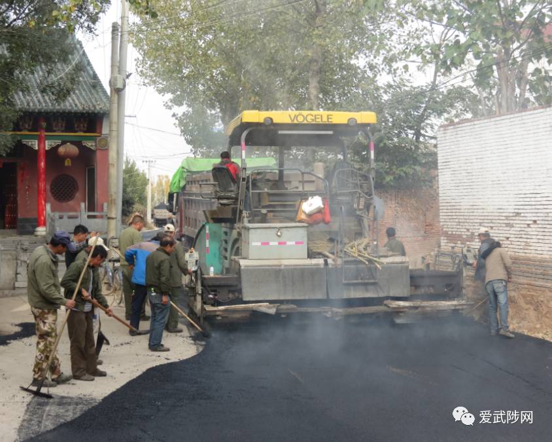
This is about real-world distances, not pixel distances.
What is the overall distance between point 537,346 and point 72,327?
5.79 metres

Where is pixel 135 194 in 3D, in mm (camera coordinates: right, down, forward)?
(-10210, -1952, 46594)

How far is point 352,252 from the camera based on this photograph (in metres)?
8.58

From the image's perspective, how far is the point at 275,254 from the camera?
8.44 m

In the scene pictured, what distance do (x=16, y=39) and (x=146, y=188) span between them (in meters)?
57.3

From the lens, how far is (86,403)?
19.6ft

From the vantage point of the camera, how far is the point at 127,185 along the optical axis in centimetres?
3284

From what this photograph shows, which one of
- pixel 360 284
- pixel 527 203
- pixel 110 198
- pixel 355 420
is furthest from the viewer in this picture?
pixel 110 198

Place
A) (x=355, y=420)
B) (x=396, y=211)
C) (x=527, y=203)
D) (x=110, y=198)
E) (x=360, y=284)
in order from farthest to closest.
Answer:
1. (x=396, y=211)
2. (x=110, y=198)
3. (x=527, y=203)
4. (x=360, y=284)
5. (x=355, y=420)

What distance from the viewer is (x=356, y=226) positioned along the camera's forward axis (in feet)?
30.8

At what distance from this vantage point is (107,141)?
829 inches

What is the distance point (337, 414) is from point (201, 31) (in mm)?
20581

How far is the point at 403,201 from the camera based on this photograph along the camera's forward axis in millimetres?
18422

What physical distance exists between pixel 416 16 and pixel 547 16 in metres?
2.85

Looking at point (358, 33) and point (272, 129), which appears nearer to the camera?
point (272, 129)

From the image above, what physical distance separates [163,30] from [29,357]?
1899 cm

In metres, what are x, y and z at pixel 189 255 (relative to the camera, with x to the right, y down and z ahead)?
(-1.26, 0.50, 9.29)

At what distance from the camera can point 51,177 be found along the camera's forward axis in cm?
2222

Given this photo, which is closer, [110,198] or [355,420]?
[355,420]

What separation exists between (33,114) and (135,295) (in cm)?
1267

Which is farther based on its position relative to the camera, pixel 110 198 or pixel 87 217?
pixel 87 217

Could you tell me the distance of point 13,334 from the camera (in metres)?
9.29

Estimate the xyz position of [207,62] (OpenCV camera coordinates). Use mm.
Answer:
(-2632, -6038, 24422)
